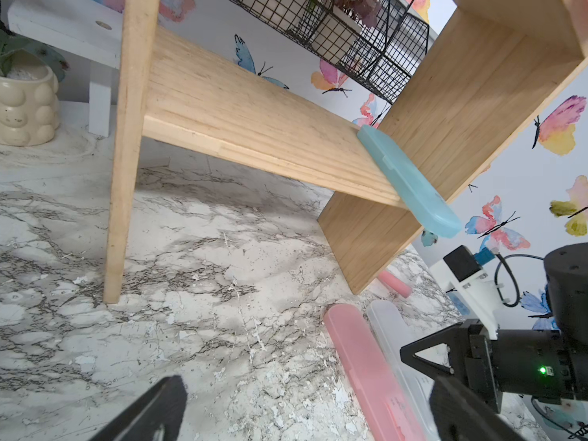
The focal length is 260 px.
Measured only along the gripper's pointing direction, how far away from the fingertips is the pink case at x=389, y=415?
That'd be 0.158 m.

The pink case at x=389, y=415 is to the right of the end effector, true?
Yes.

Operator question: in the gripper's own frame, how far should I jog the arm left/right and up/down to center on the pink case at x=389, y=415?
The gripper should go 0.111 m right and 0.272 m down.

